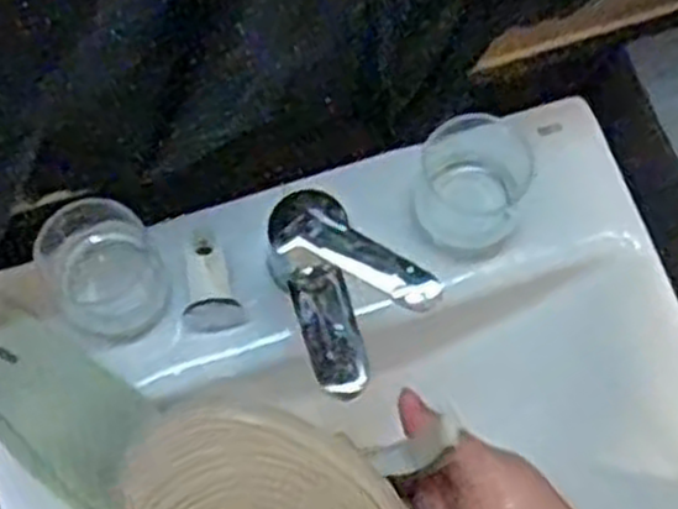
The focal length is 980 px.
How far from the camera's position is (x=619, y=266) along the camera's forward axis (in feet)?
2.22

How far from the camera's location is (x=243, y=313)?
656 mm

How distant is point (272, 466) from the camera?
14.87 inches

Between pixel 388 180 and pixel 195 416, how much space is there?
0.34 meters

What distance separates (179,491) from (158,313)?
0.28m

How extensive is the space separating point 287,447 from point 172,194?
12.31 inches

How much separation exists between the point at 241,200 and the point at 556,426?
10.62 inches

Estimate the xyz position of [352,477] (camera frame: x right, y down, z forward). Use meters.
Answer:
(0.005, 0.090, 0.389)

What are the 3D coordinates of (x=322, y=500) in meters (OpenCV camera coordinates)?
(-0.006, 0.098, 0.383)

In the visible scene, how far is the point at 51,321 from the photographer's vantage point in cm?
64.4

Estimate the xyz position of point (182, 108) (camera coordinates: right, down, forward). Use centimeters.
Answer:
(-10.0, -9.3, 64.2)

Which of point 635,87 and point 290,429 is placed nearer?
point 290,429

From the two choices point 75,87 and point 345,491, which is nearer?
point 345,491

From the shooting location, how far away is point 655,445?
654mm

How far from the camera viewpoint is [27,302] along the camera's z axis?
0.64 m

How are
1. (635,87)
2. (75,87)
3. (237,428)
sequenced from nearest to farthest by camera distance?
(237,428), (75,87), (635,87)

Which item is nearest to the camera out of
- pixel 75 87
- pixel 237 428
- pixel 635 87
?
pixel 237 428

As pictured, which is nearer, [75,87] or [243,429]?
[243,429]

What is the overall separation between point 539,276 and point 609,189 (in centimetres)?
8.1

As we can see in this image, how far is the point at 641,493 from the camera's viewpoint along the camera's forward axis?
0.65 metres

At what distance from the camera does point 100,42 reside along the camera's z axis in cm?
62.2

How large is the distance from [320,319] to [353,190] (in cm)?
11.5

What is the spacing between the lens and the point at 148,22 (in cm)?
62.4
